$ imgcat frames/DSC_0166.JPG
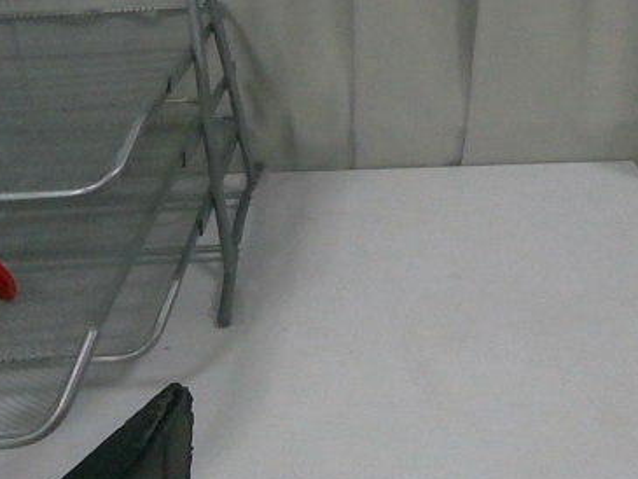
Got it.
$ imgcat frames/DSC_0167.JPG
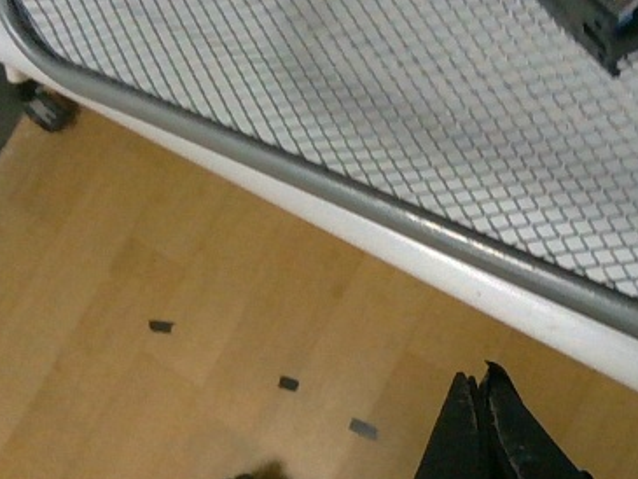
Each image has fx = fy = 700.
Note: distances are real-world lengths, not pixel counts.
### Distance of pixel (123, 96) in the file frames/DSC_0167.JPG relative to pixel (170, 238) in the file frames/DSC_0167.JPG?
1.022 m

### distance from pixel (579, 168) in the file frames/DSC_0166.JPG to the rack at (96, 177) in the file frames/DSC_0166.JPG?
0.518 m

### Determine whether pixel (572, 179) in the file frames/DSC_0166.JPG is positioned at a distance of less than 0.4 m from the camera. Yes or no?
No

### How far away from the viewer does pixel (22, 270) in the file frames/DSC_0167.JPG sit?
1.236 m

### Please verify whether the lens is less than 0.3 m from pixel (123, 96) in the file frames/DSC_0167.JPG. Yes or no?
Yes

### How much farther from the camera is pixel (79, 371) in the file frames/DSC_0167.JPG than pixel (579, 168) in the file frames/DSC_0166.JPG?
0.430 m

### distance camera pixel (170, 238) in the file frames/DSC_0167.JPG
1.155 m

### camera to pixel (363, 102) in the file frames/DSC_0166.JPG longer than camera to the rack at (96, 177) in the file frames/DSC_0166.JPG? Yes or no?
Yes

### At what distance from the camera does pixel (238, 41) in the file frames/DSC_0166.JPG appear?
0.684 m

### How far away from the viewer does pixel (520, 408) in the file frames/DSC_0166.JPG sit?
0.453 m

